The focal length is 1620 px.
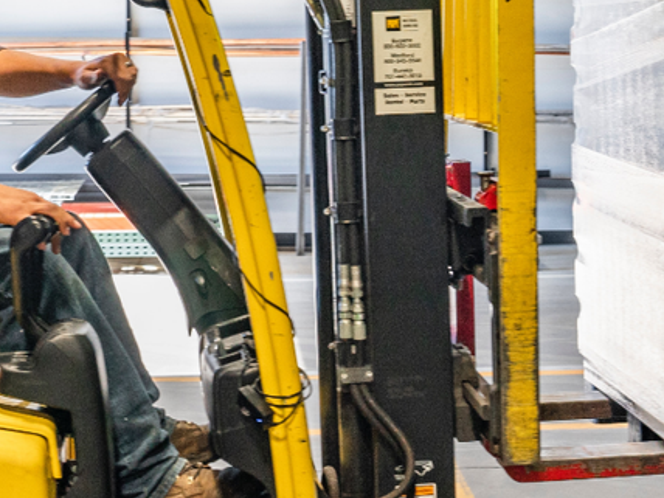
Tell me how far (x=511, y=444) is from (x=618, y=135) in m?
0.69

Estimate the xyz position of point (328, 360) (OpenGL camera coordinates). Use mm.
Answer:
(-9, -232, -3360)

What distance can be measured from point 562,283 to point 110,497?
875 centimetres

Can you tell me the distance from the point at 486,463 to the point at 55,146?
12.0 feet

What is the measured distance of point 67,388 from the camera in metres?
3.13

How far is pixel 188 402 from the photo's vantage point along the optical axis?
7.76 metres

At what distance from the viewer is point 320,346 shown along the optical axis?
341 cm

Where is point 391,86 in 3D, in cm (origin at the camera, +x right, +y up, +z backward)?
(12, 33, -323)

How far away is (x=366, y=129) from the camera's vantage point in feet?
10.7

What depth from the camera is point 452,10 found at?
351 cm

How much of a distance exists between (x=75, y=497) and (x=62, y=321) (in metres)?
0.35

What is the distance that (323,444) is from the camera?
337cm

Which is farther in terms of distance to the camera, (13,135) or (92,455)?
(13,135)

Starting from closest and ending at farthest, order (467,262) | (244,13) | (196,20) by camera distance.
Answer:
(196,20)
(467,262)
(244,13)

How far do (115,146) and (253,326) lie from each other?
1.60 feet

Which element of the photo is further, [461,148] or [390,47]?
[461,148]

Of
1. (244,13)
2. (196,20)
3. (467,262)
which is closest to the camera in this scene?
(196,20)

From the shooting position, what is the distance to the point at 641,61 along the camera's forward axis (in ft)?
10.7

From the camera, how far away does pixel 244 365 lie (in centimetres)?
325

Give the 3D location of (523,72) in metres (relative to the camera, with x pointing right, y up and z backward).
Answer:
(0.37, 0.34, -3.14)

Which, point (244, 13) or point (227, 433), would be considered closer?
point (227, 433)

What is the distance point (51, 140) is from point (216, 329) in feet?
1.68

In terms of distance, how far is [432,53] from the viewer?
3237mm
